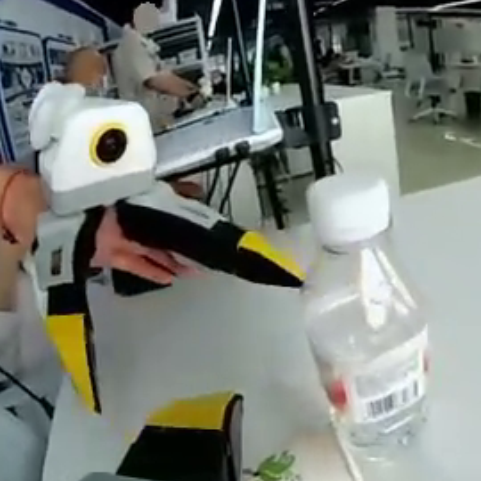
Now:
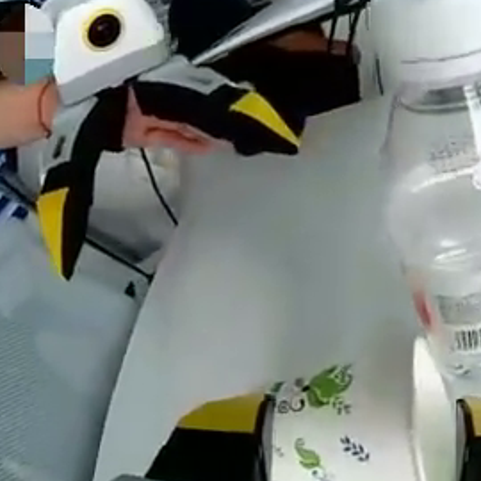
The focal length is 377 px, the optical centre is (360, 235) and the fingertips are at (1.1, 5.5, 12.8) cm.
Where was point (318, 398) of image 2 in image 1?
[270, 476]
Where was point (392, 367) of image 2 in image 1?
[323, 443]
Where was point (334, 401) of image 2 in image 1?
[285, 475]
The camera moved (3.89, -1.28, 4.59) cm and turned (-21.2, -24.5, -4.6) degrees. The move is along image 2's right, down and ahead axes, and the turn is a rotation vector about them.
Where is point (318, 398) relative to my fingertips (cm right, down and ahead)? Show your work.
Match in image 1: (270, 476)
Lens distortion: too large to triangulate
Depth ≈ 13.7 cm
Right of the camera ≈ -1.7 cm
Down from the camera ≈ 6.4 cm
Offset = (right, down, depth) - fingertips = (-1.7, 6.4, 13.7) - (1.1, 5.5, 12.8) = (-2.8, 0.9, 0.9) cm
Between the fingers? maybe
